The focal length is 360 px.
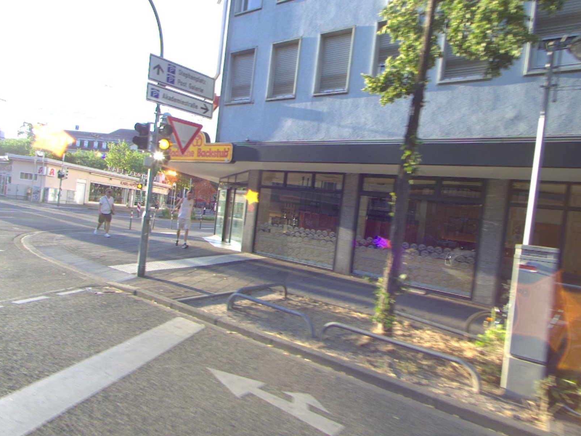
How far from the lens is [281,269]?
9.55 meters

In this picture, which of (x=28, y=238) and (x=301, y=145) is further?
(x=28, y=238)

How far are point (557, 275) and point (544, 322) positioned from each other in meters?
0.45

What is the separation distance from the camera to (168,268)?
8500 mm

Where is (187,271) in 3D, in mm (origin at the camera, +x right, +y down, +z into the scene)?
(-2378, 1187, 8347)

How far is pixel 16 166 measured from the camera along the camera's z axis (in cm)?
3553

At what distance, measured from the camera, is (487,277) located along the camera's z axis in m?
7.84

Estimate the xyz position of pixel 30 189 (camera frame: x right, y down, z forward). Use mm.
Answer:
(-22882, -2361, 32291)

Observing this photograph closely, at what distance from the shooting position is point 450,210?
18179 millimetres

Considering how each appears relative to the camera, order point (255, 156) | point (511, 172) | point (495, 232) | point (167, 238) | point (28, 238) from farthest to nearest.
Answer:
point (167, 238)
point (28, 238)
point (255, 156)
point (495, 232)
point (511, 172)

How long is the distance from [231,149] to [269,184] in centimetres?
242

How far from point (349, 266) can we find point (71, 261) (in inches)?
267

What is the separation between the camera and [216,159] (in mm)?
10487

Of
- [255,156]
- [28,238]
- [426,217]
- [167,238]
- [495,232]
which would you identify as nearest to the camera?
[495,232]

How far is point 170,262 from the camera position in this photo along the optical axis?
921 cm

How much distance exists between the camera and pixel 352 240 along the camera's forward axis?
384 inches

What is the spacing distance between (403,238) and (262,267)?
5.49 meters

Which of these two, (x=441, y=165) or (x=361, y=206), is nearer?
(x=441, y=165)

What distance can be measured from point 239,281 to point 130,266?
8.45 ft

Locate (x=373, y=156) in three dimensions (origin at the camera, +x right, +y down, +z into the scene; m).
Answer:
(1.79, -1.28, 7.73)

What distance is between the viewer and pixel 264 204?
1214cm

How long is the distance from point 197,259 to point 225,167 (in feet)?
11.6

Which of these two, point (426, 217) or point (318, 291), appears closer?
point (318, 291)
